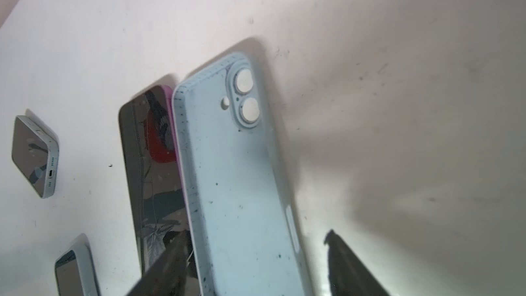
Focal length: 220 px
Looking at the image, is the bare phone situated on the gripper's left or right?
left
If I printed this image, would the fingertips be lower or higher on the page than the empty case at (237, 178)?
lower
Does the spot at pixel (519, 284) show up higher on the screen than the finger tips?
no
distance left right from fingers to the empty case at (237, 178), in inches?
left by 0.5 inches
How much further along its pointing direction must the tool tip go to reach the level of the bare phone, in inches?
3.1 inches
